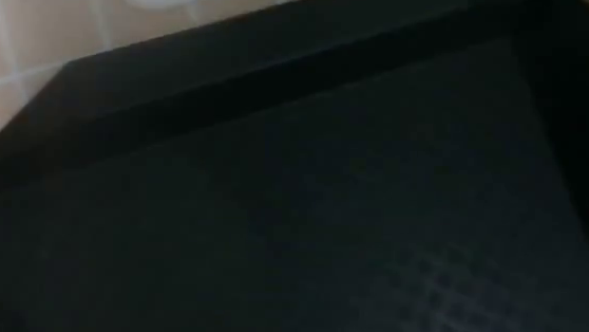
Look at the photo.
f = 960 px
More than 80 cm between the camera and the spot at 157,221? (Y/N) N.
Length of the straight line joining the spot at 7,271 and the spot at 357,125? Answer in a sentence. Measured in 3D, the distance from the spot at 7,271 to the spot at 357,125 is 15.7 cm.
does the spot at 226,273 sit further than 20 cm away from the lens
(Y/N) Y.
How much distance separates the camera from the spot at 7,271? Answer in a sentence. The image puts the spot at 7,271 at a depth of 41.6 cm.
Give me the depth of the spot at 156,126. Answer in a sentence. As far as I can tell, the spot at 156,126 is 42.0 cm from the camera.
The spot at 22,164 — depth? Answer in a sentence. The spot at 22,164 appears at a camera distance of 41.4 cm.
